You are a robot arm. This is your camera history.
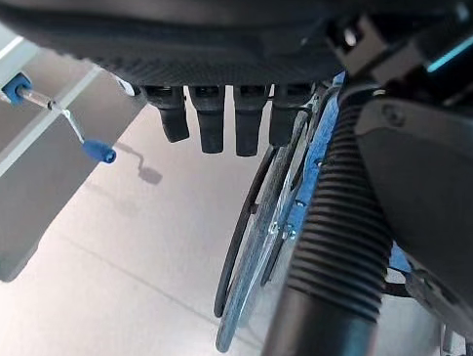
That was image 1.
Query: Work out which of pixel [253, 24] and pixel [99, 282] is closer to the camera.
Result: pixel [253, 24]
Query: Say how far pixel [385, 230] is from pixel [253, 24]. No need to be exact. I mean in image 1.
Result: 6 centimetres
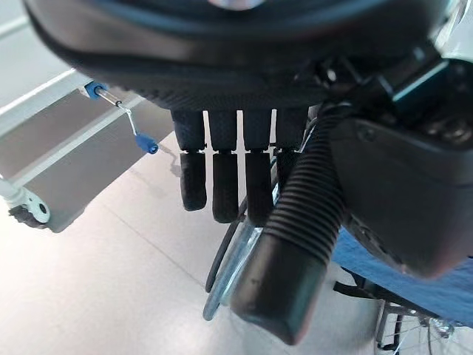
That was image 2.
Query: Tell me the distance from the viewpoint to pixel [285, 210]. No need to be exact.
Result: 8 centimetres
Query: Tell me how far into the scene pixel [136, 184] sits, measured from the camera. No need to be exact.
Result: 85 centimetres
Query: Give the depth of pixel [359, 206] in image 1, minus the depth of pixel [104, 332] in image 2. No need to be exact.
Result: -56 centimetres
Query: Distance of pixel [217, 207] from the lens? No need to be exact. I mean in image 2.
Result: 14 centimetres
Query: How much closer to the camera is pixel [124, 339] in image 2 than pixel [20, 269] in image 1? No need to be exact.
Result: 13 centimetres
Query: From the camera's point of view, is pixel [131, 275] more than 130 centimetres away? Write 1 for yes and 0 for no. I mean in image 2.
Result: 0
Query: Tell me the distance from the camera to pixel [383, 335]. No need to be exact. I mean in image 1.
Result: 70 centimetres
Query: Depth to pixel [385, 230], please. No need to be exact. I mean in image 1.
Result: 8 centimetres
